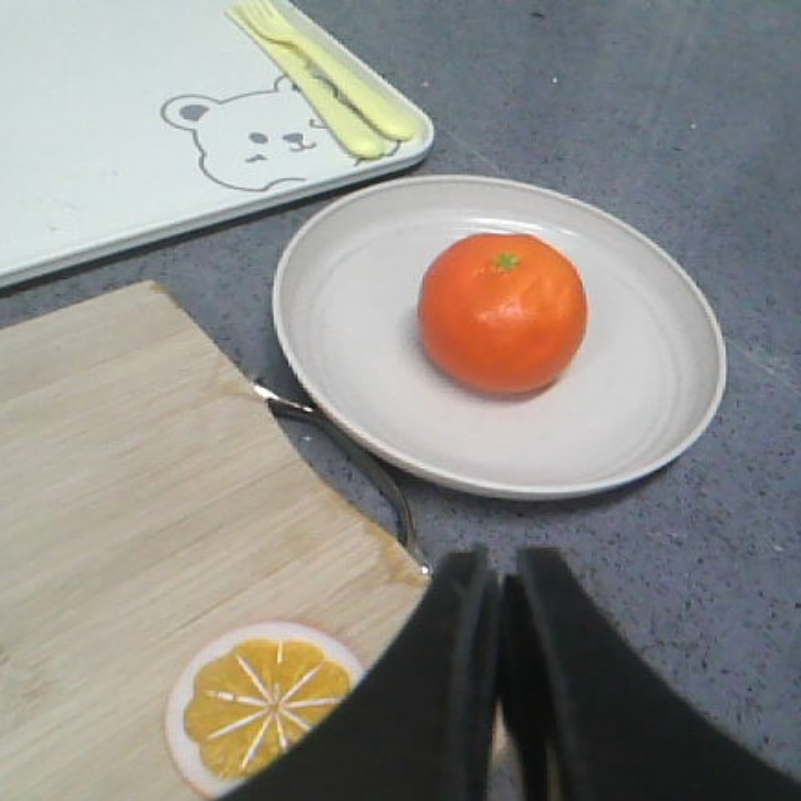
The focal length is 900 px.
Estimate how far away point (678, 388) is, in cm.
40.6
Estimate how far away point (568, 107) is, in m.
0.585
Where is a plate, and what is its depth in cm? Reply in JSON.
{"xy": [638, 394], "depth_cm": 40.9}
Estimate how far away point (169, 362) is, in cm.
34.8
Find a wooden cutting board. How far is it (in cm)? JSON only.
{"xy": [116, 509], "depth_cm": 30.1}
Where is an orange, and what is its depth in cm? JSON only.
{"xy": [504, 302], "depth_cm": 35.6}
